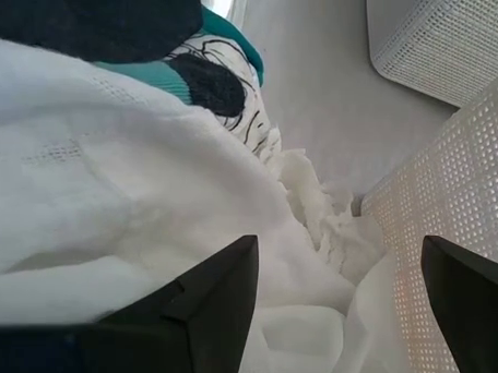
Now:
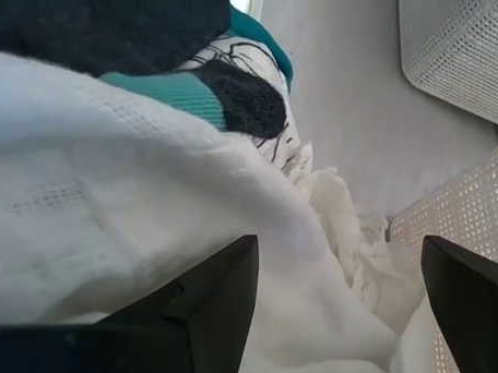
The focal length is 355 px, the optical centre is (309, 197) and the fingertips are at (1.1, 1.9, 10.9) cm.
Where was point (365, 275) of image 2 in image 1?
[331, 241]
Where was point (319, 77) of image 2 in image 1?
[290, 71]
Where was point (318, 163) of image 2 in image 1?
[287, 145]
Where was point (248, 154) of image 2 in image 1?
[209, 121]
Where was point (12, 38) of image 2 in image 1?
[13, 36]
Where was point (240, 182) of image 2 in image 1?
[206, 145]
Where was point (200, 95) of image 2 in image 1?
[170, 77]
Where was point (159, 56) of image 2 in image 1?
[139, 53]
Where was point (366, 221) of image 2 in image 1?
[336, 198]
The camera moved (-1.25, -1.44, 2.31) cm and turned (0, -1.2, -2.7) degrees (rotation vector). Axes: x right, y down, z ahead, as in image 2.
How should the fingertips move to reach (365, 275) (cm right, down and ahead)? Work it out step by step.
In image 1: (331, 241)
Lens distortion: small
With the camera's turn undone = (331, 241) rotated by (0, 1.2, 2.7) degrees = (336, 242)
Shift in y = 242 − 275 = -33 px
Pixels from centre = 242 − 197 = 45 px
Depth = (focal length × move down − pixels from centre × move ahead) ÷ shift = (355 × (-1.44) − 45 × 2.31) ÷ (-33) = (-511.2 − 103.95) ÷ (-33) = -615.15 ÷ (-33) = 18.6 cm
Right of the camera = (x − centre x) × depth ÷ focal length = (365 − 309) × 18.6 ÷ 355 = 2.9 cm
Down from the camera = (y − centre y) × depth ÷ focal length = (275 − 197) × 18.6 ÷ 355 = 4.1 cm
Offset = (right, down, depth) − fingertips = (2.9, 4.1, 18.6) − (1.1, 1.9, 10.9) = (1.8, 2.2, 7.7) cm
Between the fingers? no
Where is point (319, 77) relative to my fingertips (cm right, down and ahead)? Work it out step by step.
In image 1: (290, 71)
Lens distortion: small
With the camera's turn undone = (290, 71) rotated by (0, 1.2, 2.7) degrees = (303, 71)
Shift in x = 303 − 319 = -16 px
Pixels from centre = 303 − 309 = -6 px
Depth = (focal length × move right − pixels from centre × move ahead) ÷ shift = (355 × (-1.25) − (-6) × 2.31) ÷ (-16) = (-443.75 − (-13.86)) ÷ (-16) = -429.89 ÷ (-16) = 26.9 cm
Right of the camera = (x − centre x) × depth ÷ focal length = (319 − 309) × 26.9 ÷ 355 = 0.8 cm
Down from the camera = (y − centre y) × depth ÷ focal length = (77 − 197) × 26.9 ÷ 355 = -9.1 cm
Offset = (right, down, depth) − fingertips = (0.8, -9.1, 26.9) − (1.1, 1.9, 10.9) = (-0.3, -11.0, 16.0) cm
Between the fingers? no
